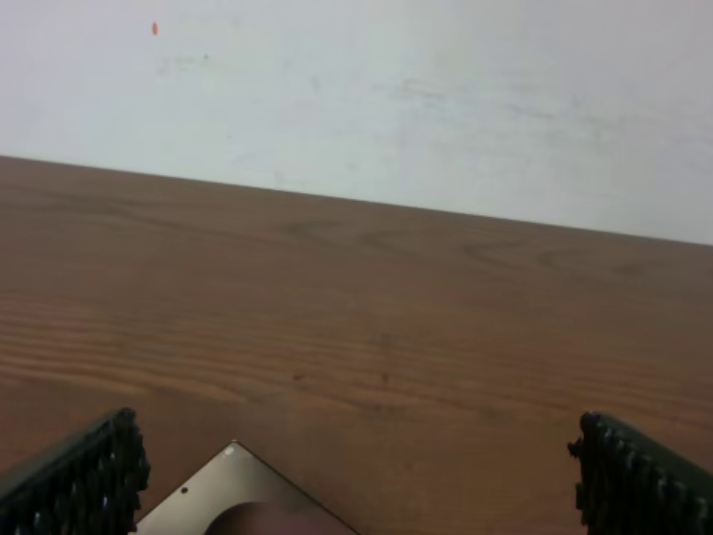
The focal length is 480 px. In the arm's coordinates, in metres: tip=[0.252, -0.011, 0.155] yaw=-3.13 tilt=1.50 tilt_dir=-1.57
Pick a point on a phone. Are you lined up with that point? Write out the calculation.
Phone: at (244, 503)
Going straight down, the gripper lands: below the picture
Gap right in the picture: about -0.040 m
Gap up in the picture: about 0.088 m
Picture right, in the arm's axes = (cos(yaw), sin(yaw)) = (cos(-3.13), sin(-3.13)) = (-1.000, -0.012)
Picture up, in the arm's axes = (-sin(yaw), cos(yaw)) = (0.012, -1.000)
Move = gap right * picture right + gap up * picture up = -0.040 * (-1.000, -0.012) + 0.088 * (0.012, -1.000) = (0.041, -0.088) m
Goal = tip + move = (0.252, -0.011) + (0.041, -0.088) = (0.293, -0.099) m
Length of the move = sqrt(0.041^2 + (-0.088)^2) = 0.097 m
Lined up (within 0.02 m)? 0.097 >= 0.02, so no
